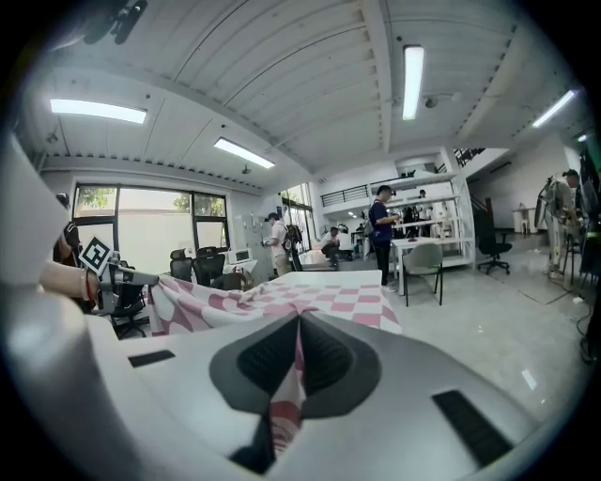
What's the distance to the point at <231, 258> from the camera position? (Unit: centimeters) About 260.3 centimeters.
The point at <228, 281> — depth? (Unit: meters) About 1.832 meters.
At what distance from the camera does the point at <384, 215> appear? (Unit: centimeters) About 189.6 centimeters.
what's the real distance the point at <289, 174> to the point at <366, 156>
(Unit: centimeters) About 209.3 centimeters.
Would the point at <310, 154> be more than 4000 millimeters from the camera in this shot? No.
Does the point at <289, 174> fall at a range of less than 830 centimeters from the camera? Yes.
